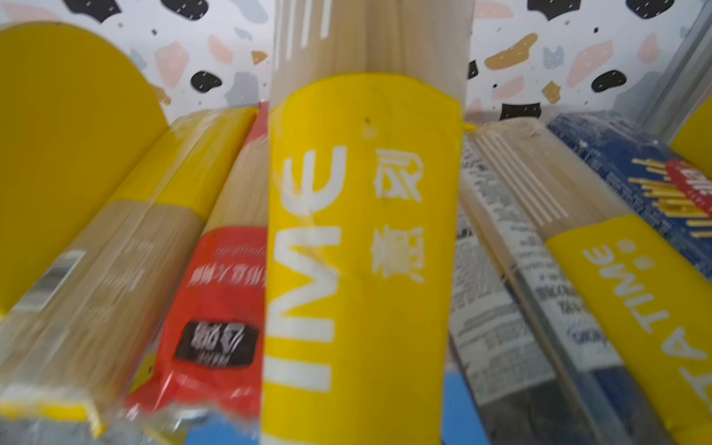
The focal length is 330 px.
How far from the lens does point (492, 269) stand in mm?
198

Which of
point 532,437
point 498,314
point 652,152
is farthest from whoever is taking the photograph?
point 652,152

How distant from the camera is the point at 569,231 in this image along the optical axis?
217 mm

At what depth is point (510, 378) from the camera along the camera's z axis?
0.17 metres

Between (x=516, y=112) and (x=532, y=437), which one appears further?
(x=516, y=112)

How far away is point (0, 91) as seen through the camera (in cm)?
17.7

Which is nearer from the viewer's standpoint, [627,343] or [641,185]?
[627,343]

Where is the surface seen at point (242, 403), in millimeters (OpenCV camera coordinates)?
(-54, 81, 163)

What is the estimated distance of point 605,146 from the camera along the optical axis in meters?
0.26

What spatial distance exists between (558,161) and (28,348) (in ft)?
1.17

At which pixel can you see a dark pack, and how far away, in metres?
(500, 293), 0.188 metres

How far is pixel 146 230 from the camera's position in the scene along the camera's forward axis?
0.737 feet

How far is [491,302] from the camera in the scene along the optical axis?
18.6cm

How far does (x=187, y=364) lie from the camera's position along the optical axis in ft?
0.54

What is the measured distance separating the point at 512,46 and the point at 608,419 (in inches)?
14.11

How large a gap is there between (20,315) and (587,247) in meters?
0.33

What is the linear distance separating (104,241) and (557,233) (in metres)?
0.29

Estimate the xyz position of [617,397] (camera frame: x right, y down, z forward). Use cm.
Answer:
(11.7, 7.3, 15.4)
